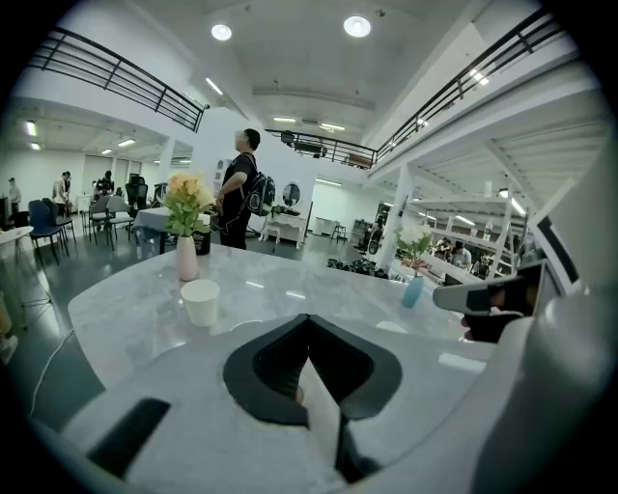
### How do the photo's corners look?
Dark, nearly black

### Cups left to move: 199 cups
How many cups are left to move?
There are 199 cups left to move.

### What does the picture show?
A fisheye view over a pale table with a cup and two vases of flowers, in a large white room with people in the background.

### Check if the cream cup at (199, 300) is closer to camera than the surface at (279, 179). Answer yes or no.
yes

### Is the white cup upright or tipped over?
The white cup is standing upright.

